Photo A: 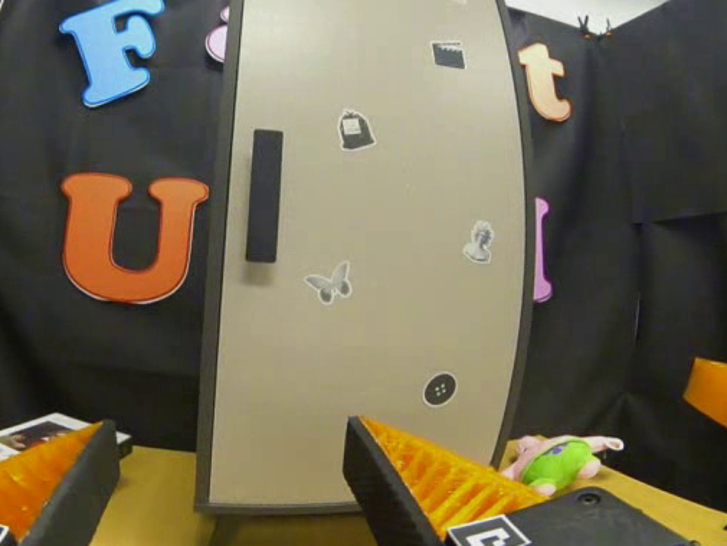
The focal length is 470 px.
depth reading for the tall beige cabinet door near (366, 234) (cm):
48
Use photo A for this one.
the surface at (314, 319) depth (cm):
47
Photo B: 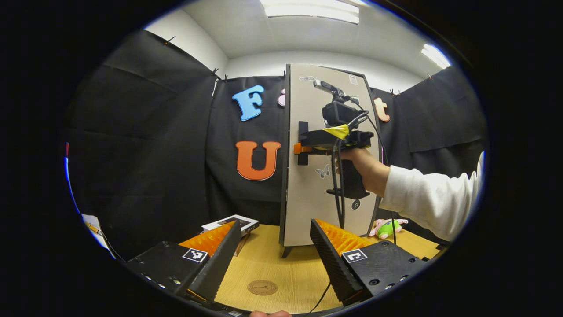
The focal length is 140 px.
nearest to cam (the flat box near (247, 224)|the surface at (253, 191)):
flat box near (247, 224)
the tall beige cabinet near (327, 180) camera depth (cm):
45
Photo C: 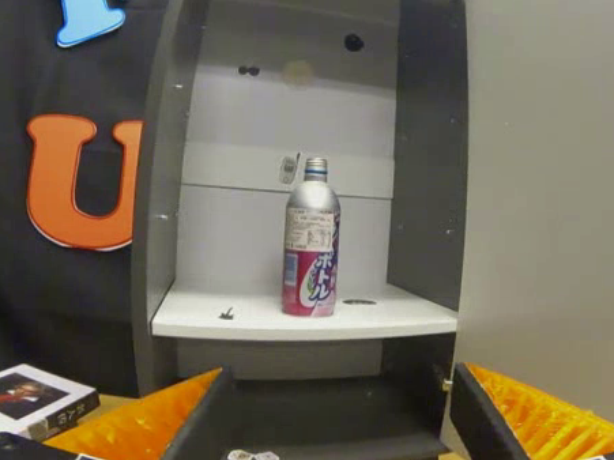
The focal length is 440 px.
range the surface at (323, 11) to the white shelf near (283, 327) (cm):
59
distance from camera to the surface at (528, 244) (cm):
37
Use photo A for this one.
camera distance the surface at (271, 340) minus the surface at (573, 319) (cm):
-65
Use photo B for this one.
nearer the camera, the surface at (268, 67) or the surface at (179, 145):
surface at (179, 145)
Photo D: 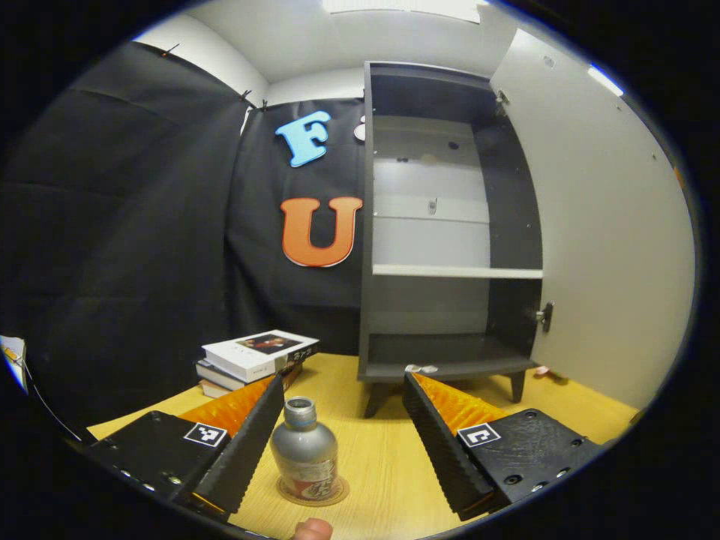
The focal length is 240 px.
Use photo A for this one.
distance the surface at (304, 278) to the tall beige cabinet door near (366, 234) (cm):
8
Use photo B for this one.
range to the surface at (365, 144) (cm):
25
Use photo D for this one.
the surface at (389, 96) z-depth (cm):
52
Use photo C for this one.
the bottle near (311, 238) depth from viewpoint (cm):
45
